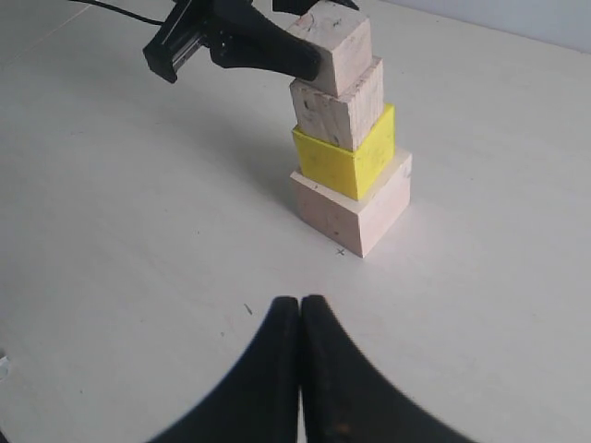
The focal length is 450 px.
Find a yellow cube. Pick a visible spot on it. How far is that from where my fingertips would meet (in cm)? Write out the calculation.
Where the fingertips would meet: pixel (300, 330), depth: about 12.0 cm
Yellow cube: pixel (349, 173), depth: about 36.7 cm
Forward = object depth - fingertip depth = 36.7 - 12.0 = 24.7 cm
Right of the fingertips: about 4.3 cm
Down from the fingertips: about -5.7 cm
Straight-line distance = sqrt(forward^2 + right^2 + down^2) = sqrt(24.7^2 + 4.3^2 + (-5.7)^2) = 25.7 cm
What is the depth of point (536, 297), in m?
0.40
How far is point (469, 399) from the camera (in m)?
0.37
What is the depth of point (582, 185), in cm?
46.3
